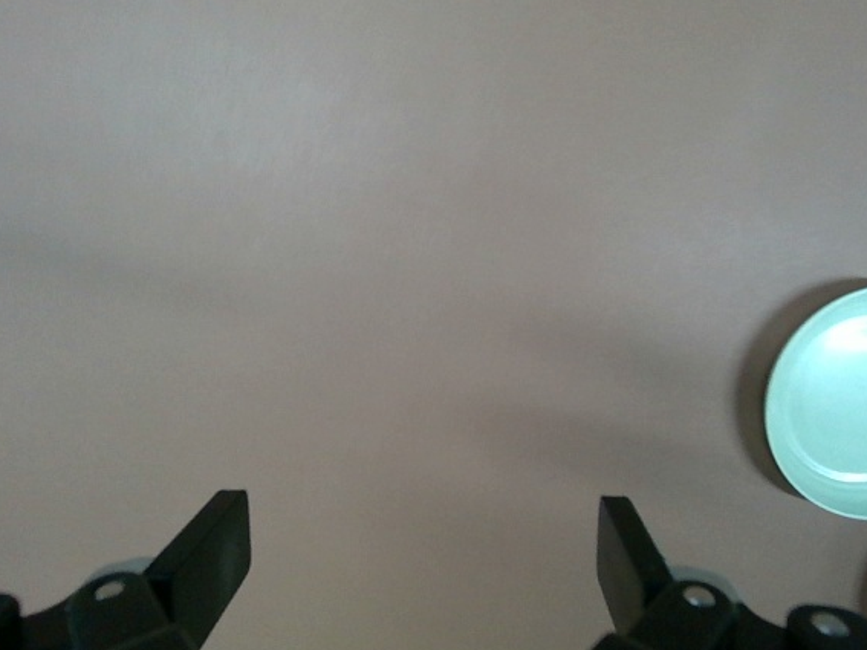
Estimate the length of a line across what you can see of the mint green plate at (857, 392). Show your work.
Actual span ≈ 19.0 cm
Opposite edges: (855, 292), (855, 517)
Span in pixels = 517 - 292 = 225 px
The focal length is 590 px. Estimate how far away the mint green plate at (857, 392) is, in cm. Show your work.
Depth = focal length × actual span / span in pixels = 590 × 19.0 / 225 = 49.8 cm
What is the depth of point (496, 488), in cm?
50.5
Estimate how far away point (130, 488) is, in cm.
49.5
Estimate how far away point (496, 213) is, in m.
0.473
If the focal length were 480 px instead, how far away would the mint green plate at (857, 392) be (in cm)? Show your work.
Depth = focal length × actual span / span in pixels = 480 × 19.0 / 225 = 40.5 cm
